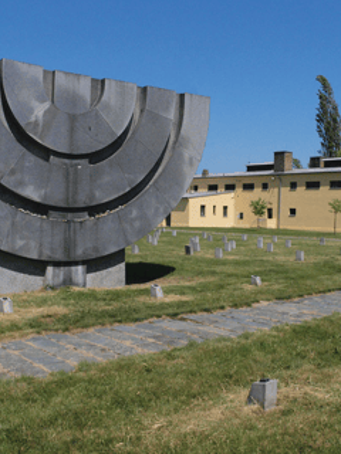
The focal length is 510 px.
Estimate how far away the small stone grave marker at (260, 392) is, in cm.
451.2
